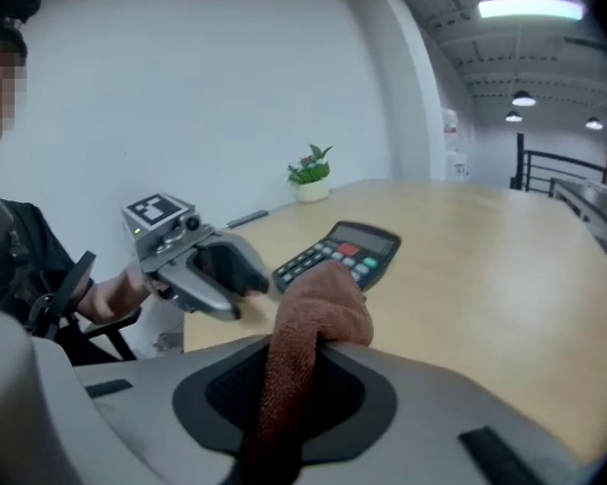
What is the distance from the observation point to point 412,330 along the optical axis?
0.134 m

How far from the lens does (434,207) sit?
1.258 ft

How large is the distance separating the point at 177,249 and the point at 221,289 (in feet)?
0.267

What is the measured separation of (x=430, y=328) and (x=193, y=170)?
74.5cm

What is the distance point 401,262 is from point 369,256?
0.214 ft

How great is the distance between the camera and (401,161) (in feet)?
3.946

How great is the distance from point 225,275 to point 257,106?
2.413 feet

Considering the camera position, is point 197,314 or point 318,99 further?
point 318,99

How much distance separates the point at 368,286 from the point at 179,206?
256 mm

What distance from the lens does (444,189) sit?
509 mm

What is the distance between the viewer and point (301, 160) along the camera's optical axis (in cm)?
63.9

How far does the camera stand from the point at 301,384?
6.6cm

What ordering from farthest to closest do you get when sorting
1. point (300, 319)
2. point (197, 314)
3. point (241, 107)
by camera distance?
point (241, 107) > point (197, 314) > point (300, 319)

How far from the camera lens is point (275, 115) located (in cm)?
64.0

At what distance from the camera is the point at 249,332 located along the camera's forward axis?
0.551 feet

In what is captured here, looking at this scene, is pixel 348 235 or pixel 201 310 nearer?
pixel 201 310

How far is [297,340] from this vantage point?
0.075 m

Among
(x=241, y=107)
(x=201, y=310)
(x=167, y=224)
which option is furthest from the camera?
(x=241, y=107)

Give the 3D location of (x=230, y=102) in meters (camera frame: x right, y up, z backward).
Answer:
(-0.280, 0.559, -0.526)

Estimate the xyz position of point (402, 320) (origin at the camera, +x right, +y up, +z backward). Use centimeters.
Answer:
(9.9, -7.6, -14.7)

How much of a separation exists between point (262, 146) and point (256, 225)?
36.3 cm

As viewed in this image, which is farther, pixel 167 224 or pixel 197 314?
pixel 197 314

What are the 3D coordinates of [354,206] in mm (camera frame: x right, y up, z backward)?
(159, 113, -516)
